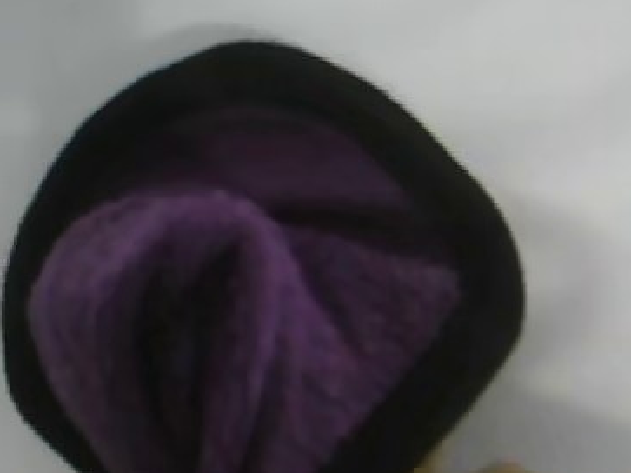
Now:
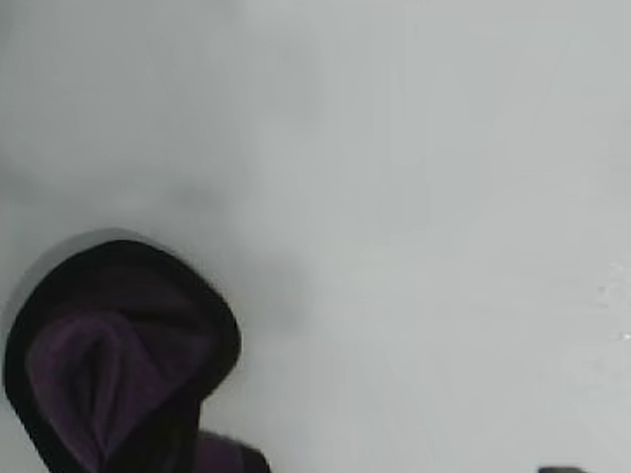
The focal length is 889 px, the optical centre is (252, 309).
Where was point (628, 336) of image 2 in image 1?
out of view
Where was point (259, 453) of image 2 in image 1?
out of view
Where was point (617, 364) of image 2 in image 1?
out of view
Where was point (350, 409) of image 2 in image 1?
out of view
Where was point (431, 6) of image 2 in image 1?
out of view
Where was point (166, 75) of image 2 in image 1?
out of view
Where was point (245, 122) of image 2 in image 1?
out of view
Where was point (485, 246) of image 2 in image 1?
out of view
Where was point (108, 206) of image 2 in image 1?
out of view
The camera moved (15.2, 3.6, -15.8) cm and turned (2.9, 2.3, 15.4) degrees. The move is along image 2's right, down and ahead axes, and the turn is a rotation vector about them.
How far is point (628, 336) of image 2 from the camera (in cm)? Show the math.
Match in image 1: out of view, so can't triangulate
Depth by eye ≈ 26.8 cm
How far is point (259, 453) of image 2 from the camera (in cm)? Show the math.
Match in image 1: out of view, so can't triangulate
Depth by eye ≈ 28.2 cm
